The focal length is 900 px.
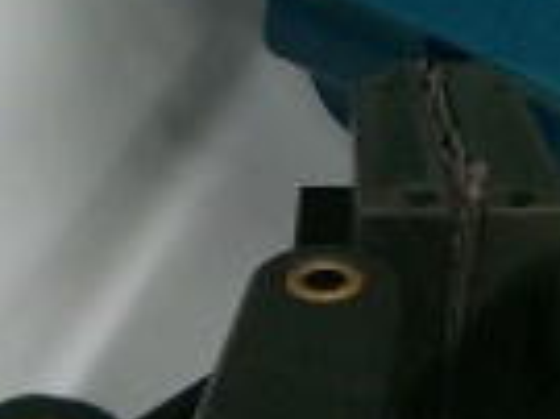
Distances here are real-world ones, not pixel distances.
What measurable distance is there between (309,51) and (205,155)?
0.067m

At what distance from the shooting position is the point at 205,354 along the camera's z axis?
152 millimetres

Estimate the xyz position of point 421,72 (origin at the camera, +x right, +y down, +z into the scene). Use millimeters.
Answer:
(14, -14, 89)

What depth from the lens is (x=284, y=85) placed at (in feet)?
0.561

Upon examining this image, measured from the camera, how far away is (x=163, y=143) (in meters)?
0.165

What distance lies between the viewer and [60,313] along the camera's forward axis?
153 millimetres

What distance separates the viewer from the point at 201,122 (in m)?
0.167

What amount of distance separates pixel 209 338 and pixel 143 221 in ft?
0.077

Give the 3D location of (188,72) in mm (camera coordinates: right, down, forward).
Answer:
(-17, -26, 171)

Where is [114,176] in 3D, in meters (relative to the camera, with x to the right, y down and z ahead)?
(-0.029, -0.006, 0.162)

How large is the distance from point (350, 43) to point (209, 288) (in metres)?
0.070

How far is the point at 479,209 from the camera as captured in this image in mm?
73

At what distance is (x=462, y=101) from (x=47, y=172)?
97 mm

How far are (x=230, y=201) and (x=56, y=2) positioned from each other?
0.054 m

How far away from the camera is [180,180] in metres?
0.163

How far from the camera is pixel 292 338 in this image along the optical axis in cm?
6.5

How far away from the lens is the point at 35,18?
0.173 metres

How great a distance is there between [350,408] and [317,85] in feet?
0.375
